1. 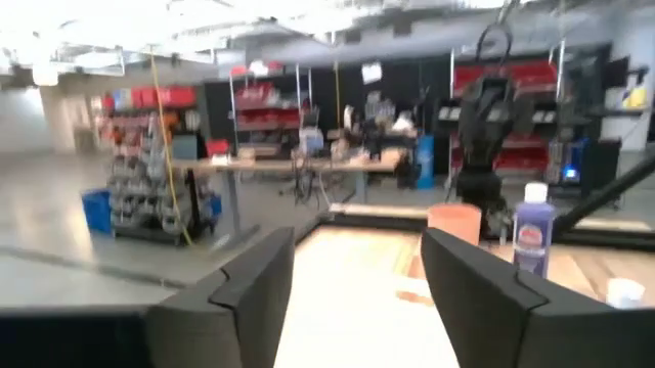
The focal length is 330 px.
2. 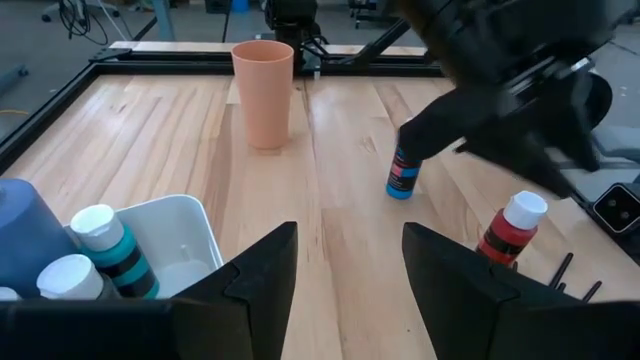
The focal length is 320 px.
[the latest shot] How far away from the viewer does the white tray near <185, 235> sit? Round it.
Around 0.3 m
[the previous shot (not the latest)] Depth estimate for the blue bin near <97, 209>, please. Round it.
Around 3.3 m
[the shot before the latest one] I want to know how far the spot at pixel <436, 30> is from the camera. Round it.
Around 4.5 m
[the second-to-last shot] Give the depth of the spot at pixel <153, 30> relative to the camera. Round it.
Around 4.7 m
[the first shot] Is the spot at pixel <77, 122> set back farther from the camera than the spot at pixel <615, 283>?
Yes
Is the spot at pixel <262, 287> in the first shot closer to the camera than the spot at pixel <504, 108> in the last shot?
Yes
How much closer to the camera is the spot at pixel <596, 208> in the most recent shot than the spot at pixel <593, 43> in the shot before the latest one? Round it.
3.4 m
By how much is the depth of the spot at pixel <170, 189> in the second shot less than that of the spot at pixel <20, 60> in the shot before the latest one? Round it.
4.2 m
